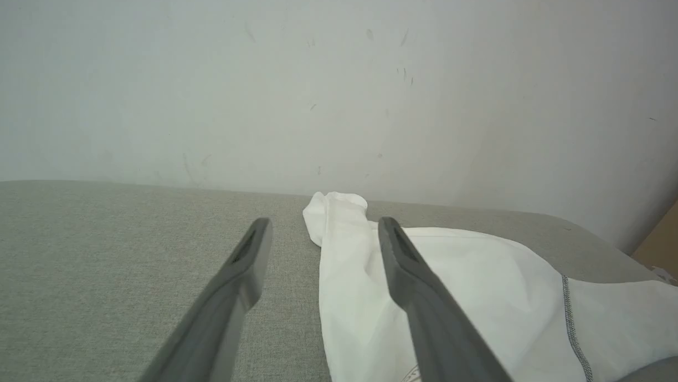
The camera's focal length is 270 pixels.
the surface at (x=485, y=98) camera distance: 55.3 cm
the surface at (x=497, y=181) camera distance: 66.1 cm
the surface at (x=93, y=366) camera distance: 16.7 cm
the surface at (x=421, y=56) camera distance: 49.6 cm
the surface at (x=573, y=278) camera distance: 34.5 cm
